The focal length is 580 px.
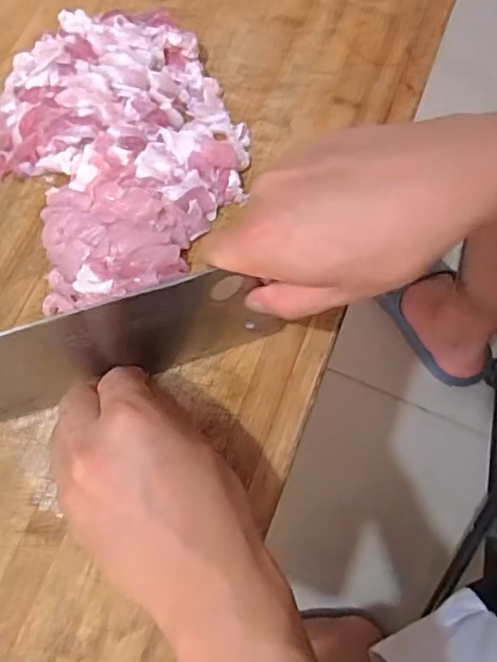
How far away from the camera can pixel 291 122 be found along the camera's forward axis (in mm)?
422

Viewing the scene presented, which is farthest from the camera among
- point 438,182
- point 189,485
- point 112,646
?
point 112,646

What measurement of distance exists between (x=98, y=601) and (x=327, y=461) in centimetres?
51.4

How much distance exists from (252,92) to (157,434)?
0.28 metres

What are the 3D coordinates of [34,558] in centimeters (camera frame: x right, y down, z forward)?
(-12.1, 12.8, 34.0)

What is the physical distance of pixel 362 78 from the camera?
433 millimetres

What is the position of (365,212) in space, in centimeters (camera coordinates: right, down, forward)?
(5.1, -5.2, 25.1)

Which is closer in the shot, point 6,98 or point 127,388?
point 127,388

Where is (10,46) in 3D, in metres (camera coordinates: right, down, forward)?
(-0.185, -0.220, 0.447)

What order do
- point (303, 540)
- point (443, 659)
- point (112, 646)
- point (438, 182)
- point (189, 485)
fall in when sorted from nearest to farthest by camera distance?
1. point (438, 182)
2. point (189, 485)
3. point (112, 646)
4. point (443, 659)
5. point (303, 540)

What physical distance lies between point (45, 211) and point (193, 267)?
0.11 metres

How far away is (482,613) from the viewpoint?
0.47m

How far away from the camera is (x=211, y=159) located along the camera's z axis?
1.292ft

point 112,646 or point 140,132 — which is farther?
point 140,132

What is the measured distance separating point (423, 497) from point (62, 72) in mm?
681

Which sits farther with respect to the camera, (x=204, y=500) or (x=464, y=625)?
(x=464, y=625)

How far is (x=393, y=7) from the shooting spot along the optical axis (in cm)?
45.3

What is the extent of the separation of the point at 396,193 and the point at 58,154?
0.25m

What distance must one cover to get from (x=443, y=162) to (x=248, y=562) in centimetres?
20.1

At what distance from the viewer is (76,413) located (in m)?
0.30

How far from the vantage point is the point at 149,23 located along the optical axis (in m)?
0.42

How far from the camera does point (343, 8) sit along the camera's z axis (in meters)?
0.46

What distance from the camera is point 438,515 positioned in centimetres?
79.0
